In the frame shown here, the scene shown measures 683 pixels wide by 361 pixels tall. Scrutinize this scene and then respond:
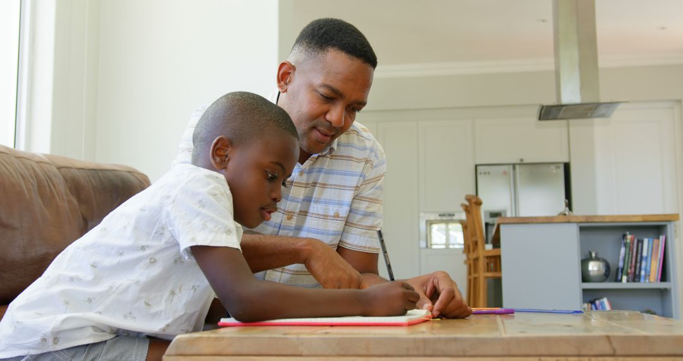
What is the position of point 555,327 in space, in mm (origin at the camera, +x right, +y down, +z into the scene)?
(236, 162, 721)

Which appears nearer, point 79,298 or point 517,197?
point 79,298

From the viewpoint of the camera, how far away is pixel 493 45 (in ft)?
22.4

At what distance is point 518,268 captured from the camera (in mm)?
4121

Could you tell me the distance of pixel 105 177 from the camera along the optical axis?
5.67ft

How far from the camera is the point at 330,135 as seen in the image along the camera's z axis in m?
1.46

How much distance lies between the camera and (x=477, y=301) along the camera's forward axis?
18.7 feet

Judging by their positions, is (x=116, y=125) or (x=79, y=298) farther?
(x=116, y=125)

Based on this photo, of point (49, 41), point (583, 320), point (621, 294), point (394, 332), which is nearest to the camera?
point (394, 332)

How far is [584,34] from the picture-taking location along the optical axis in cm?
489

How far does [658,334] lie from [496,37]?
6.30 m

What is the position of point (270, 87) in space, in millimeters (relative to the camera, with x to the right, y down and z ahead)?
(-290, -384, 2689)

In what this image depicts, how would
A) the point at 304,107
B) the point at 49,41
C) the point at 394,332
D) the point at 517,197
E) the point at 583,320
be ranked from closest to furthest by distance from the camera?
the point at 394,332 < the point at 583,320 < the point at 304,107 < the point at 49,41 < the point at 517,197

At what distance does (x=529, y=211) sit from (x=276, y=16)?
4983 millimetres

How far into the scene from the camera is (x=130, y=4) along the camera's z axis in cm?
282

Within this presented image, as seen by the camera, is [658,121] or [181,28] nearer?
[181,28]

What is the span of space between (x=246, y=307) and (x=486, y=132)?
6846 mm

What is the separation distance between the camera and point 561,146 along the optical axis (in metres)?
7.18

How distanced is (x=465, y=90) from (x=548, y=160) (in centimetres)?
122

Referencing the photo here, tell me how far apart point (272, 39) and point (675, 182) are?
19.1ft

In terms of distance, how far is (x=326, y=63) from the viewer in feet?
4.74

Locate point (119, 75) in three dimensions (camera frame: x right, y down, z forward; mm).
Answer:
(-951, -452, 2801)

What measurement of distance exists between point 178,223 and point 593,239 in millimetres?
3882
